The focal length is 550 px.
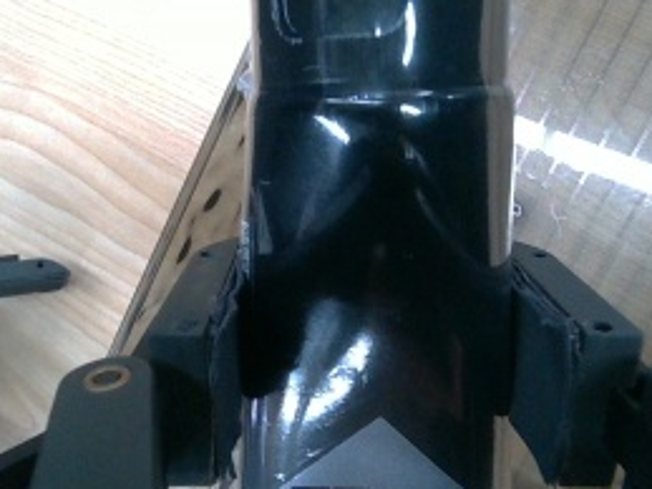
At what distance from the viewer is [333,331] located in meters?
0.07

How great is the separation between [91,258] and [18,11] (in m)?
0.12

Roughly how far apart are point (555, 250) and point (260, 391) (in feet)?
0.46

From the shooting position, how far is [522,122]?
19.1 centimetres

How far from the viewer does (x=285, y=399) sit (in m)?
0.08

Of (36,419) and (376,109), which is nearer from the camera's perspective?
(376,109)

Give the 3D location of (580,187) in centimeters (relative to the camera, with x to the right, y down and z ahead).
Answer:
(8.6, -1.9, 18.6)

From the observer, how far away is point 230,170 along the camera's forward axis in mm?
151

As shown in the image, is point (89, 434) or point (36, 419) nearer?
point (89, 434)

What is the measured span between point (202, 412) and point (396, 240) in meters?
0.03

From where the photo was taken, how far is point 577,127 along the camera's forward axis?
0.18 m

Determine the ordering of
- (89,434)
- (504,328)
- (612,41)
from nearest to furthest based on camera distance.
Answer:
(89,434) → (504,328) → (612,41)

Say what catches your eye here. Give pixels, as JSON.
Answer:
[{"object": "perforated wall", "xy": [205, 238]}]

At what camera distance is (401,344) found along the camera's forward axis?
7.3 cm

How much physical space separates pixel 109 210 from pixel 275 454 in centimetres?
19.2

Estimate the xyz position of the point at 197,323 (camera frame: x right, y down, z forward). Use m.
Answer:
(-0.016, 0.010, 0.069)

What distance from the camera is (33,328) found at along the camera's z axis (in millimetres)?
255

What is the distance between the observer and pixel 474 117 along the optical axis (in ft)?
0.23
